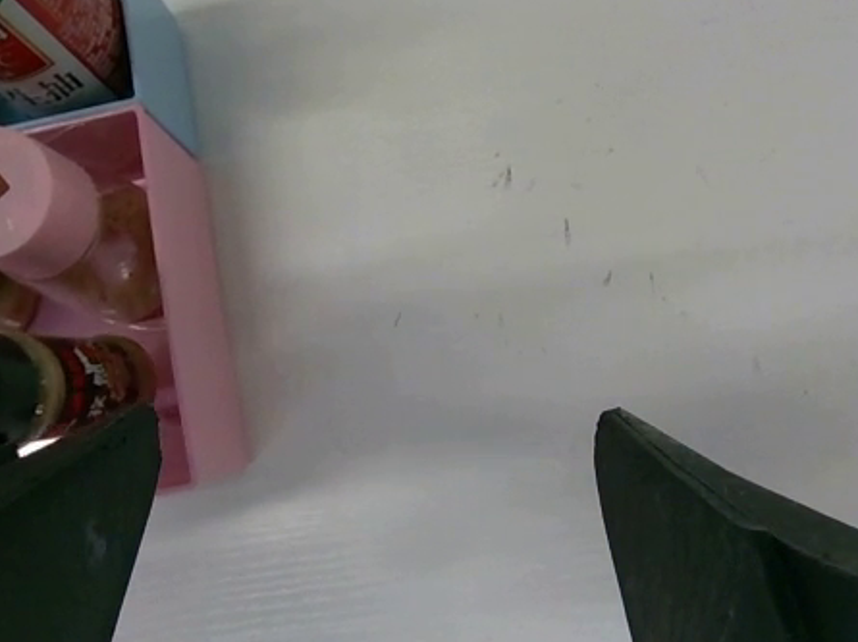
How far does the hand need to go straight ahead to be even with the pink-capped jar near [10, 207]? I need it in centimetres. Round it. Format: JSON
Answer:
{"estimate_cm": 11}
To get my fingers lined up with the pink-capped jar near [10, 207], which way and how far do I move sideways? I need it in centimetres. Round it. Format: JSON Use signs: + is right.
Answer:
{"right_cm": -13}
